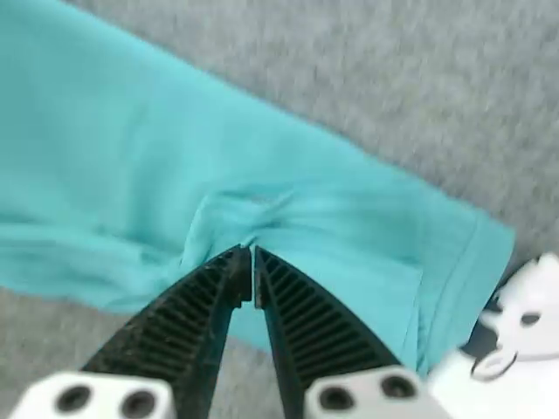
point (x=438, y=288) depth (from camera): 196mm
the cloth at (x=113, y=158) z-depth: 188mm
the cloth at (x=113, y=158) ↔ point (x=387, y=304) distance: 148mm
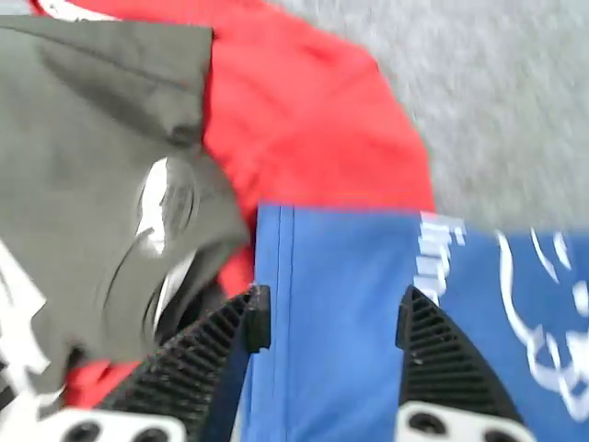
the red shirt at (x=312, y=121) depth (from camera): 201mm
point (x=334, y=376) z-depth: 197mm
the red shirt at (x=312, y=121) ↔ point (x=273, y=155) distance: 25mm
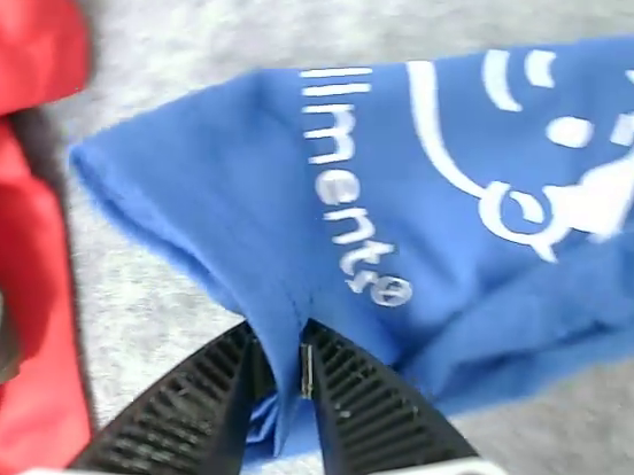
the blue shirt at (x=466, y=215) depth (from camera): 170mm
the red shirt at (x=7, y=191) z-depth: 182mm
the blue shirt at (x=466, y=215) ↔ the red shirt at (x=7, y=191) distance: 158mm
